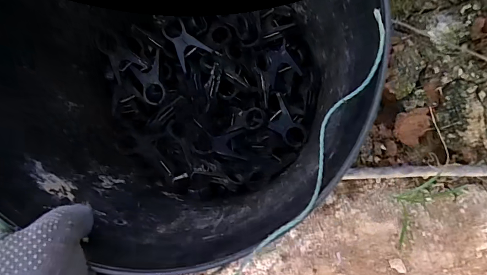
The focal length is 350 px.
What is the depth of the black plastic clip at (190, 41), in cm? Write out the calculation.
Edge pixels: (161, 29), (213, 51)
Physical size ~ 6.8 cm
Size in pixels = sqrt((213 - 161)**2 + (51 - 29)**2) = 56 px
Distance = focal length * physical size / size in pixels = 350 * 6.8 / 56 = 42.5 cm
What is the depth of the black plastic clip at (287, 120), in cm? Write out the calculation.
Edge pixels: (276, 95), (306, 138)
Physical size ~ 6.4 cm
Size in pixels = sqrt((306 - 276)**2 + (138 - 95)**2) = 52 px
Distance = focal length * physical size / size in pixels = 350 * 6.4 / 52 = 43.1 cm
